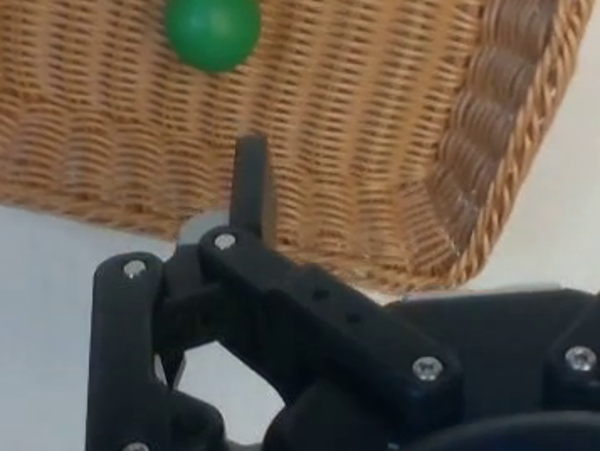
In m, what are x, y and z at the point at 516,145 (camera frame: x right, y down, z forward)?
(0.098, -0.036, 0.462)

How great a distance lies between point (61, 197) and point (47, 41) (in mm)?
75

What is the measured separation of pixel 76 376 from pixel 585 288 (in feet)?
1.03

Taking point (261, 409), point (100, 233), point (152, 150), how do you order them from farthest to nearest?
point (261, 409), point (100, 233), point (152, 150)

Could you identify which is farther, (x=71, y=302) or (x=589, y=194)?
(x=71, y=302)

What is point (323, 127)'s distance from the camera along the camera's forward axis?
20.25 inches

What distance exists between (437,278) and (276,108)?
11.6 cm

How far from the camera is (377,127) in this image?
513mm

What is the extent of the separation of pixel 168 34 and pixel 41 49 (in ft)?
0.24

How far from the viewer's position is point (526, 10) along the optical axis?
1.477 ft

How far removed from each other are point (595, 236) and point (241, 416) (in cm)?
24.8

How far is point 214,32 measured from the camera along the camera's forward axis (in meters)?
0.45

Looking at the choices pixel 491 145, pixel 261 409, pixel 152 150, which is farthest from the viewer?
pixel 261 409

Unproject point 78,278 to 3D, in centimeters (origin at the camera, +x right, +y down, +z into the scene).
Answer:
(-12.8, 3.1, 59.4)

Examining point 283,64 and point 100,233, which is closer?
point 283,64

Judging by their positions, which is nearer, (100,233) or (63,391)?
(100,233)

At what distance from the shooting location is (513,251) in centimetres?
56.7

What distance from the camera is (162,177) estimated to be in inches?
19.97

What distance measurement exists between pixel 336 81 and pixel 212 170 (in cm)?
7.7

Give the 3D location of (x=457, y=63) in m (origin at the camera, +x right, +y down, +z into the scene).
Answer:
(0.075, -0.077, 0.492)

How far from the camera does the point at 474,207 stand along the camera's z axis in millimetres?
496

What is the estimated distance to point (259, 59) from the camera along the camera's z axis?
495 millimetres

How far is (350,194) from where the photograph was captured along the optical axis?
530 mm
